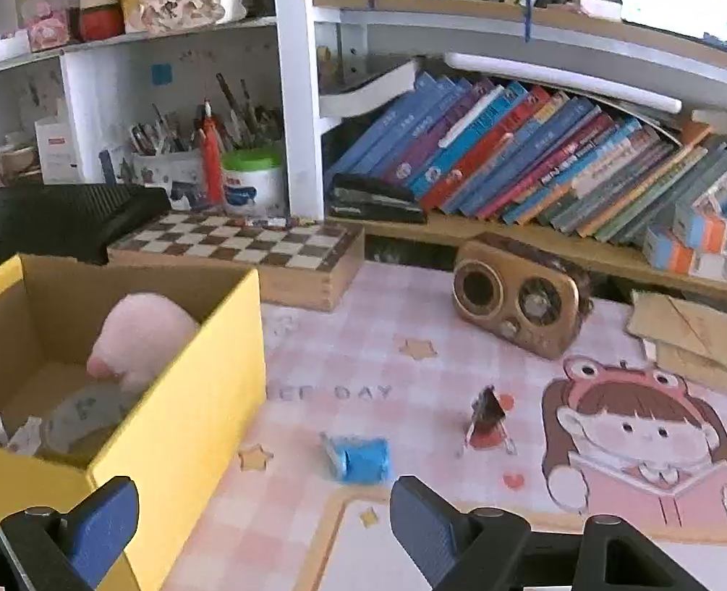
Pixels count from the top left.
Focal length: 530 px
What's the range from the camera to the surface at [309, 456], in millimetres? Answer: 383 millimetres
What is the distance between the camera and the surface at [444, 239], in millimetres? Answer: 678 millimetres
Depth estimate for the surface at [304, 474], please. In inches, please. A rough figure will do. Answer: 14 inches
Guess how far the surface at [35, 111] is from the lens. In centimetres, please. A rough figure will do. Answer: 103 centimetres
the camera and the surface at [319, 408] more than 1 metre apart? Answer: Nope
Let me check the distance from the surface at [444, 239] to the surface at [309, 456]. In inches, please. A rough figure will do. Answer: 15 inches
